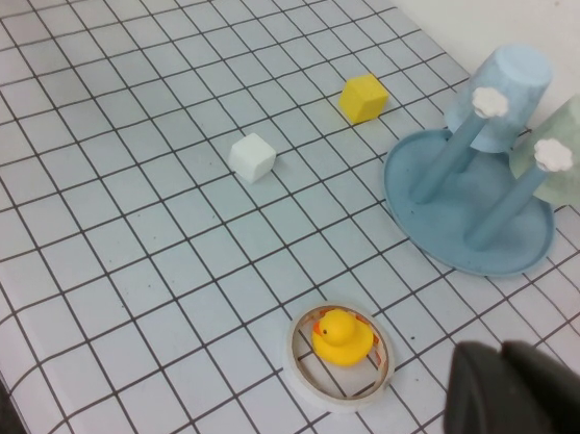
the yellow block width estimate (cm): 4.8
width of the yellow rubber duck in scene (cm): 4.8
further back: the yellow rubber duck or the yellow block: yellow block
